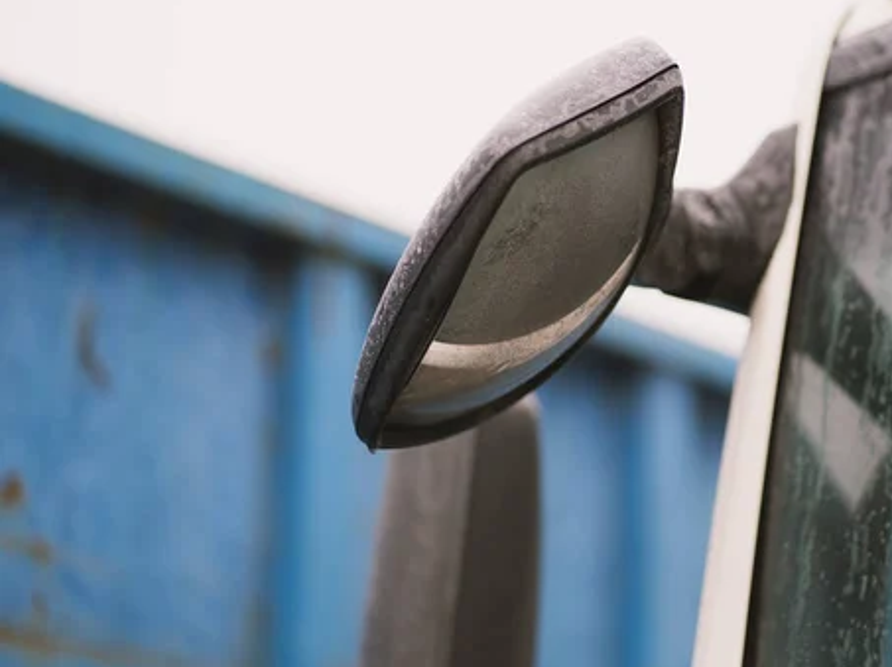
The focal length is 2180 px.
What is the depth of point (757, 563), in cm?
165.6
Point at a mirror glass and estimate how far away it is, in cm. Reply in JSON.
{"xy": [540, 272], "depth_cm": 138.0}
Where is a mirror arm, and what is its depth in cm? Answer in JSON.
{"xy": [725, 231], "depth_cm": 174.6}
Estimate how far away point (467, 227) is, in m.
1.298
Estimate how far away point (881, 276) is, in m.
1.663
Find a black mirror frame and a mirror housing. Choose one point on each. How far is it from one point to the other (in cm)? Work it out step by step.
Black mirror frame: at (475, 211), depth ≈ 129.5 cm
Mirror housing: at (522, 248), depth ≈ 135.4 cm
Gap across the image ≈ 3.4 cm
Depth gap = 135.4 - 129.5 = 5.9 cm
Straight-line distance = √(gap across the image² + depth gap²) = √(3.4² + 5.9²) = 6.8 cm
